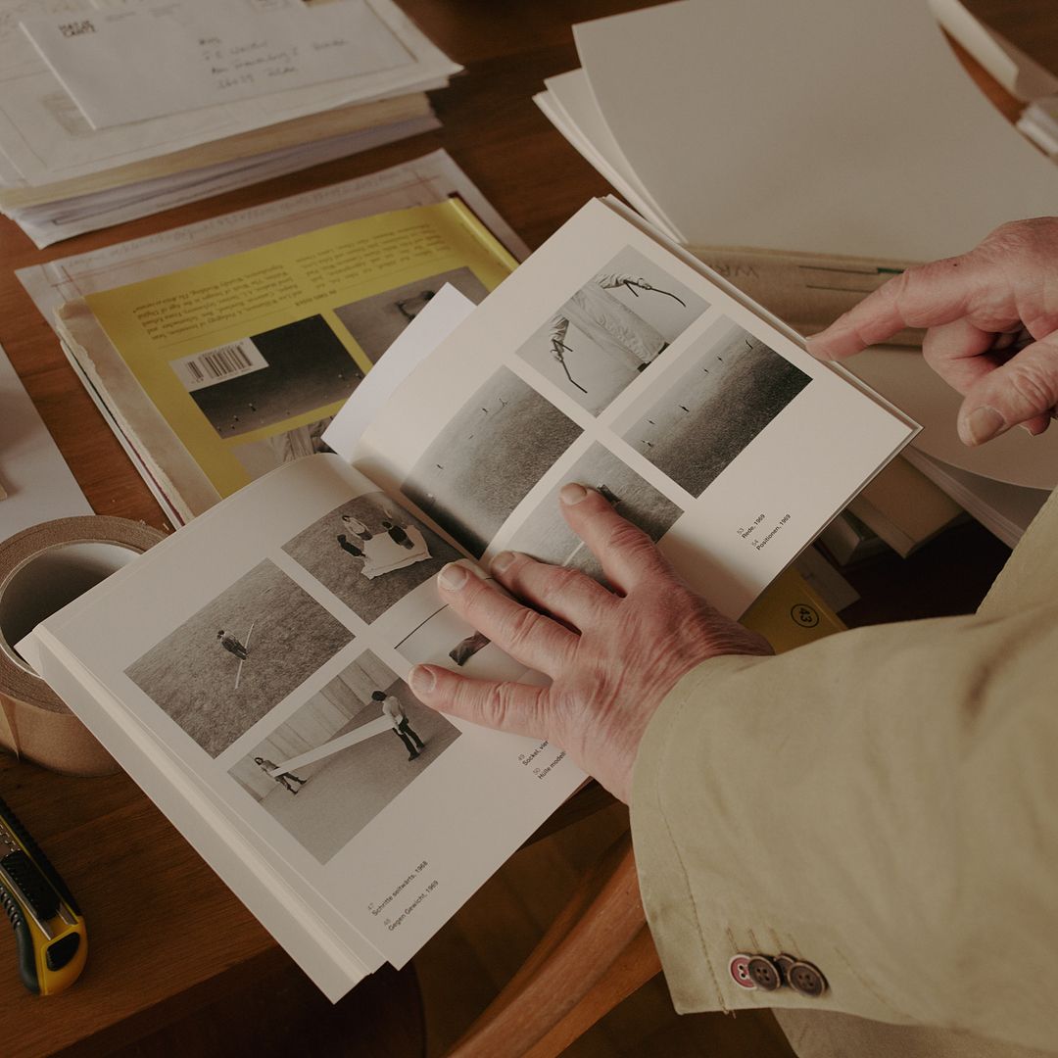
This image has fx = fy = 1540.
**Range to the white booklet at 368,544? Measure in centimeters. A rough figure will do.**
60

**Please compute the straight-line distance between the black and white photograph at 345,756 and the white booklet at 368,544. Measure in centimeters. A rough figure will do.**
9

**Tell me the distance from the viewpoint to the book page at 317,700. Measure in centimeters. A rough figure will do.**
57

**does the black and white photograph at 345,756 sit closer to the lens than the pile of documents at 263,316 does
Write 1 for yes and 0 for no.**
1

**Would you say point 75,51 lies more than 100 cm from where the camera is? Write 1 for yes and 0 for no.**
0

